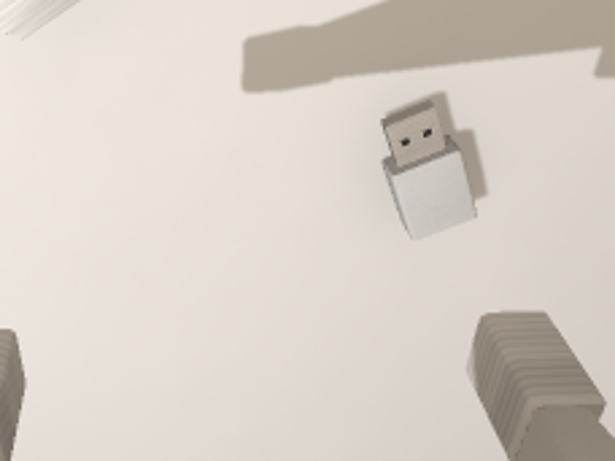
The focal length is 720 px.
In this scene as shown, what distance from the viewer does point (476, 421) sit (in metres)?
0.250

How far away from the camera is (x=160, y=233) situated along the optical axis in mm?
186

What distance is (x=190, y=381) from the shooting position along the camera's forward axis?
0.217 meters

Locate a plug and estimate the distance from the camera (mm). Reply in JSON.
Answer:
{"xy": [424, 173], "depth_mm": 180}

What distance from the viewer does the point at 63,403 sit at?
212mm

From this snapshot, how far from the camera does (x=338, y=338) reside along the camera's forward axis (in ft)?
0.715
